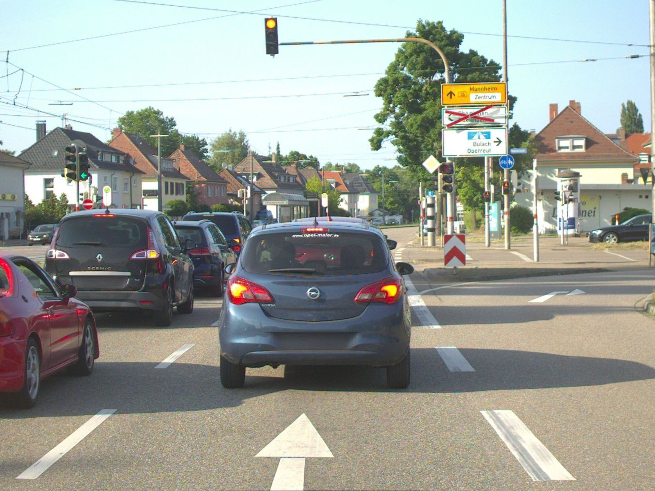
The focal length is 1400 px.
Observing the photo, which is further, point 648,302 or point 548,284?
point 548,284

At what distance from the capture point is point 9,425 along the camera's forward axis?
10196 mm

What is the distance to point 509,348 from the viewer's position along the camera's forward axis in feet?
54.0

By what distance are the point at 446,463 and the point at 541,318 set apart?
41.7 feet

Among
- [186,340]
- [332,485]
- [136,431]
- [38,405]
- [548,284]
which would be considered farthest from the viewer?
[548,284]

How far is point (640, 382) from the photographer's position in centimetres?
1331

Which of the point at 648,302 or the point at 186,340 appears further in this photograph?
the point at 648,302

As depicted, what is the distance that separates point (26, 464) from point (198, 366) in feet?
19.0

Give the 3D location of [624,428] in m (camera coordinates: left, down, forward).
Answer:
(-2.19, 1.34, 10.38)

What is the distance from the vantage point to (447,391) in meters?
12.3

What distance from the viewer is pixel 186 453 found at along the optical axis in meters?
9.07

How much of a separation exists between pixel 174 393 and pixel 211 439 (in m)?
2.48

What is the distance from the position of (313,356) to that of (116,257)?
7.64 meters

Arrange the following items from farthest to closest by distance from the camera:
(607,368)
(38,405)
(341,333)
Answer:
(607,368)
(341,333)
(38,405)

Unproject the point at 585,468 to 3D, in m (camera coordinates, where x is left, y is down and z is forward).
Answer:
(-1.59, 1.37, 8.66)

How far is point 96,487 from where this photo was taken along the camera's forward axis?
7.91m

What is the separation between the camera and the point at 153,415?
421 inches

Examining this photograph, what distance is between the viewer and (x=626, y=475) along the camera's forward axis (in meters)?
8.45

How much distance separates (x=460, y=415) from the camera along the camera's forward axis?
10844 millimetres

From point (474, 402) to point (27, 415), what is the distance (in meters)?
3.71

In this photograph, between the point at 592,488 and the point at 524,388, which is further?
the point at 524,388

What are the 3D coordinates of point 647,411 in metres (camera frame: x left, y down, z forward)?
(-2.53, 1.31, 11.12)

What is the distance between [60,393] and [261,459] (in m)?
3.75
